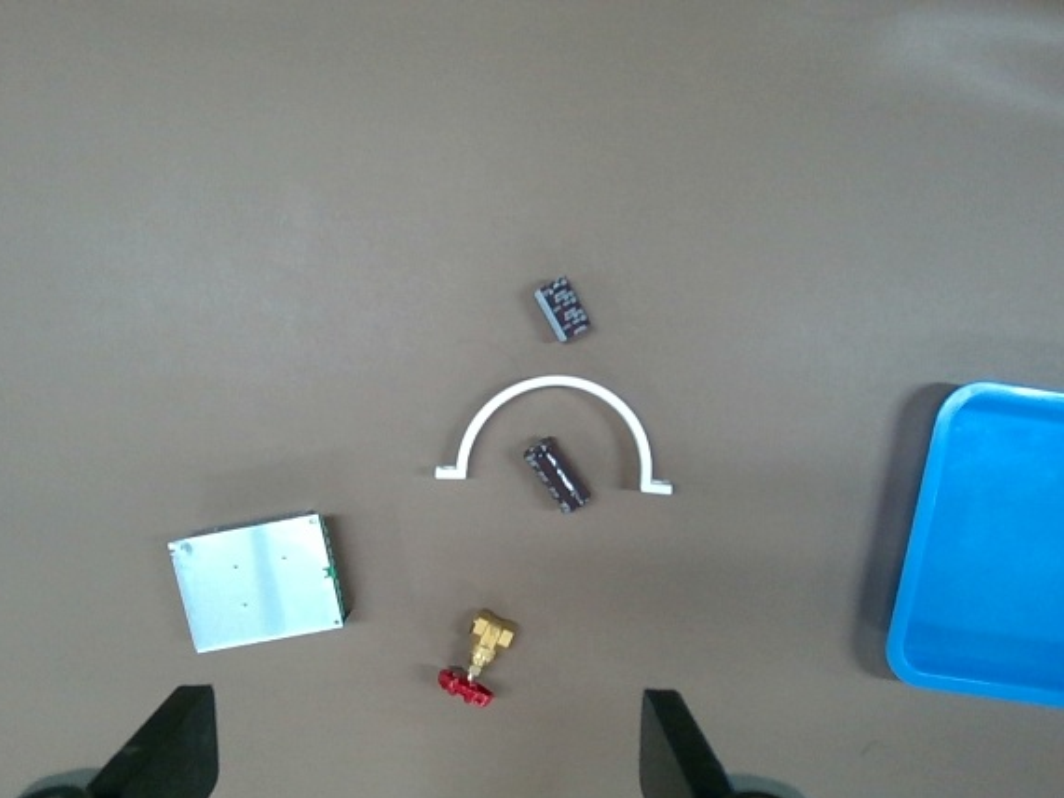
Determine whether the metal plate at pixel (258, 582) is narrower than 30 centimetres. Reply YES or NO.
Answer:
YES.
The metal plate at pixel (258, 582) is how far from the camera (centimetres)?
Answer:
60
